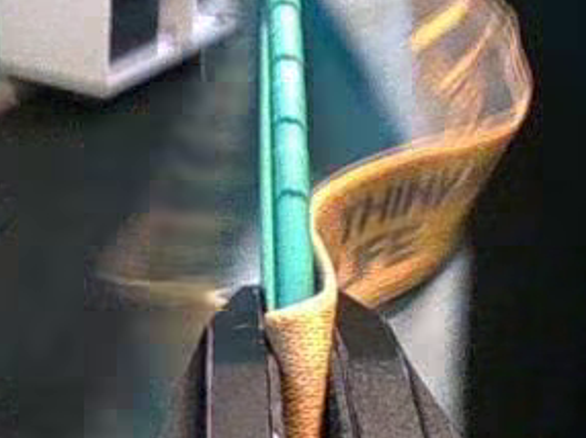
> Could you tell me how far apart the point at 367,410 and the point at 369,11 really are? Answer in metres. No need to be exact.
Around 0.10 m
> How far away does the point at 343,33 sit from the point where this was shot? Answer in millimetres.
Around 158 mm
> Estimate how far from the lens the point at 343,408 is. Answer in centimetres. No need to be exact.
Around 8 cm
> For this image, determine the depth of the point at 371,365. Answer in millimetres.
Around 83 mm
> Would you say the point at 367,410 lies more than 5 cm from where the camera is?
Yes
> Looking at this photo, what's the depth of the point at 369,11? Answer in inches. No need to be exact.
Around 6 in
